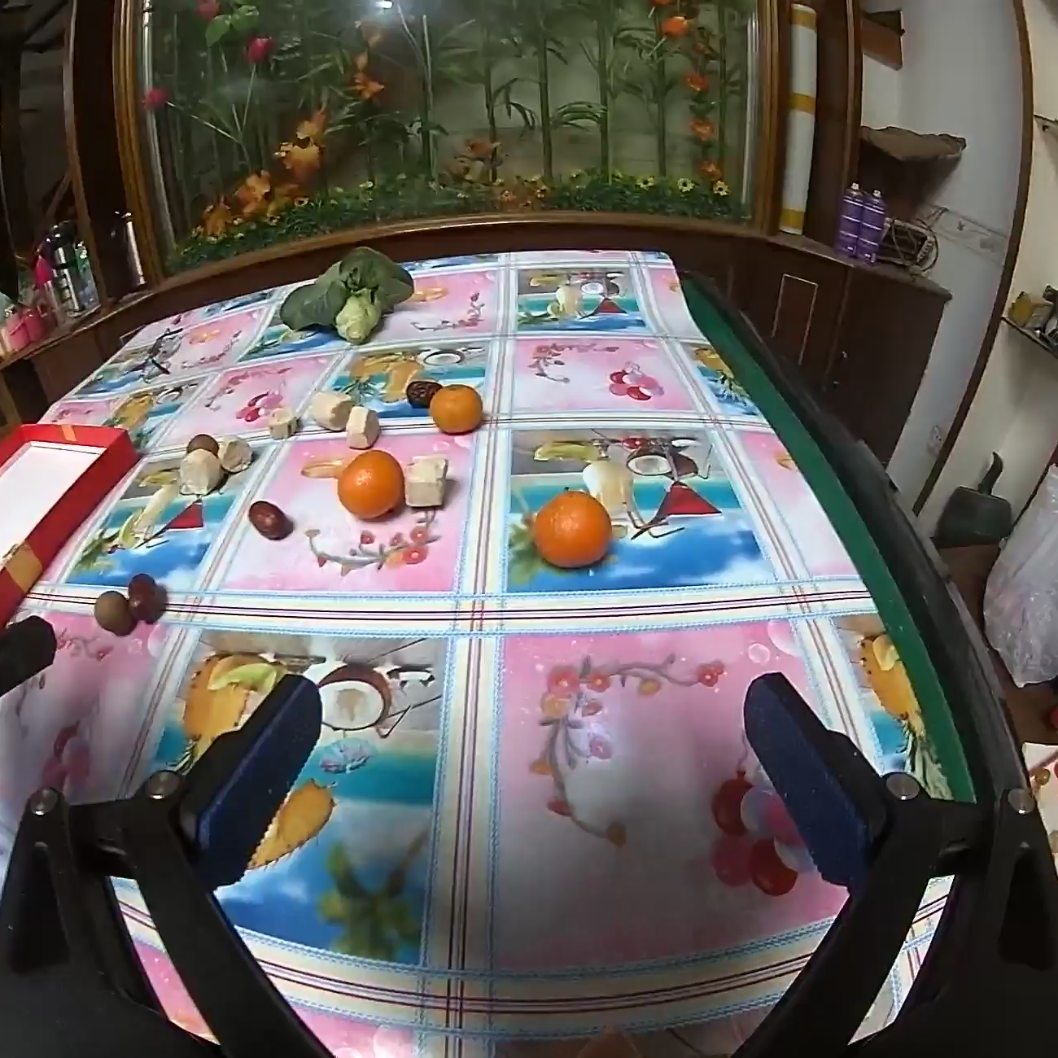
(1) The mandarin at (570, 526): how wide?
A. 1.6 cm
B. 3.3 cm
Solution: B
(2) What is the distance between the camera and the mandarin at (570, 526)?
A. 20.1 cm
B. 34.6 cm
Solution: A
